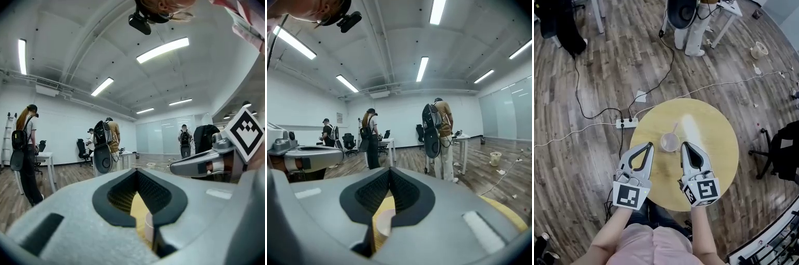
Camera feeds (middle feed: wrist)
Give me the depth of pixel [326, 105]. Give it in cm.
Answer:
249.5 cm.
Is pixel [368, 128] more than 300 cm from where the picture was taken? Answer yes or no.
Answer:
No.
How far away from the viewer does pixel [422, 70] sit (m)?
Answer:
2.051 m.
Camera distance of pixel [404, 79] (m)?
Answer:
3.462 m.
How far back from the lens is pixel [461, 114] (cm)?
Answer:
363.4 cm.
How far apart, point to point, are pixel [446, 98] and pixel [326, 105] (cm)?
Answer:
585.0 cm.
